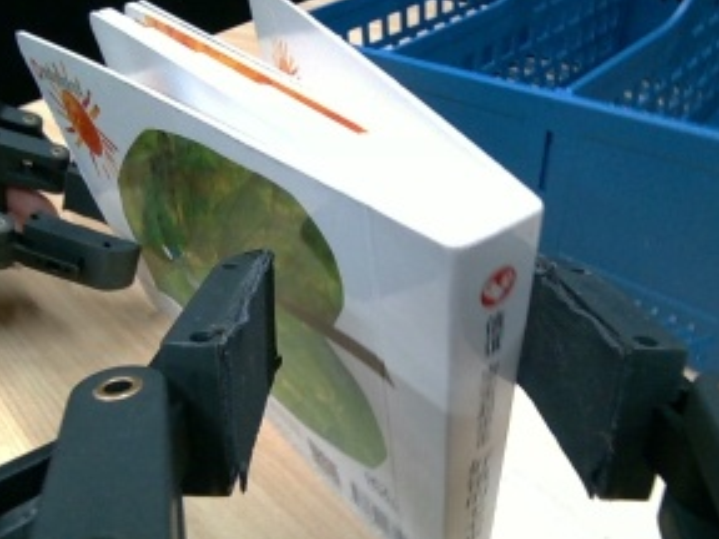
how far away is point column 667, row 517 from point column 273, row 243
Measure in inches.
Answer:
3.1 inches.
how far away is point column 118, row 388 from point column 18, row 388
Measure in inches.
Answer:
7.7 inches.
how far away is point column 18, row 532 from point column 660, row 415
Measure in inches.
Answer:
3.2 inches.
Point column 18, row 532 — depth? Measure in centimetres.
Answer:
6.0 centimetres.
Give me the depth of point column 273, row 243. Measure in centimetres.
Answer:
10.8 centimetres.
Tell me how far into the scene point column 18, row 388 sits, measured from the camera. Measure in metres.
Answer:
0.225 metres.
